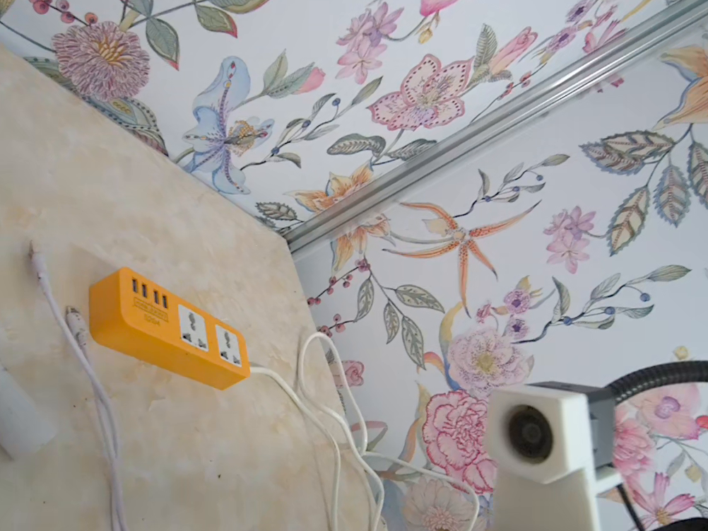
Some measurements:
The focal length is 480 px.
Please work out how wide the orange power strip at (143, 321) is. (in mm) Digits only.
56

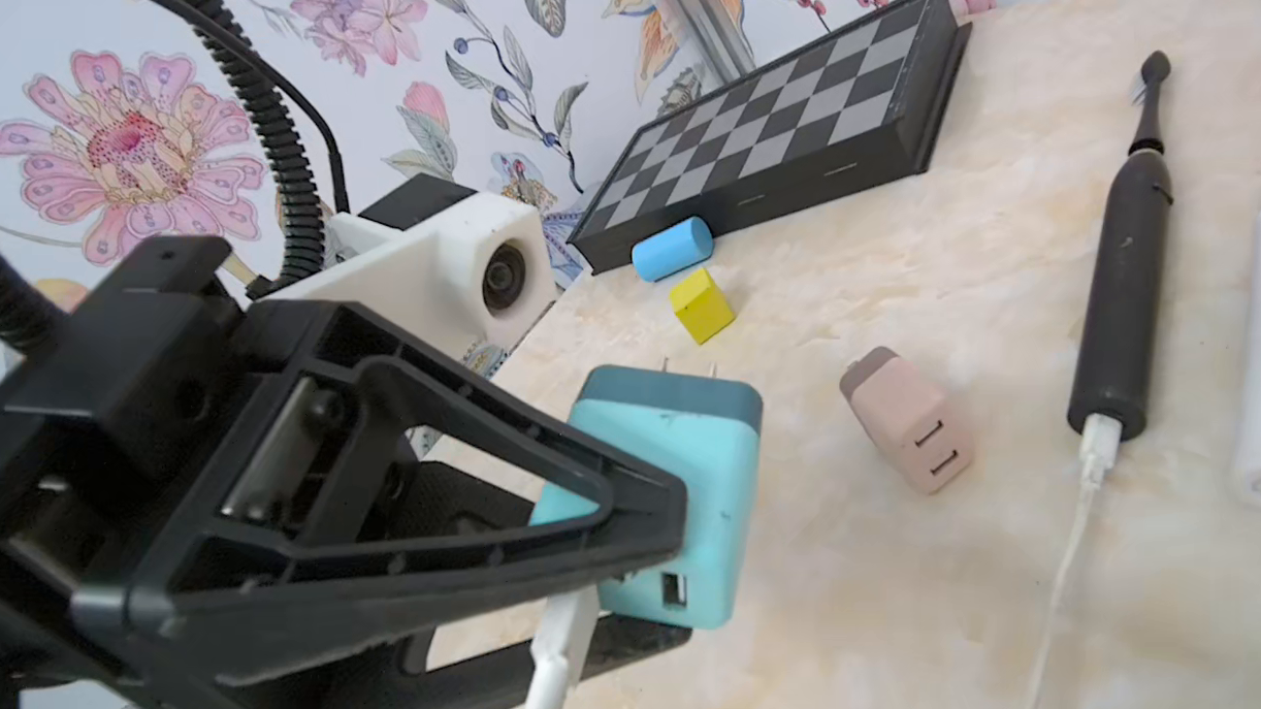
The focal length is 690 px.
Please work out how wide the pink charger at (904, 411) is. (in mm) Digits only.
31

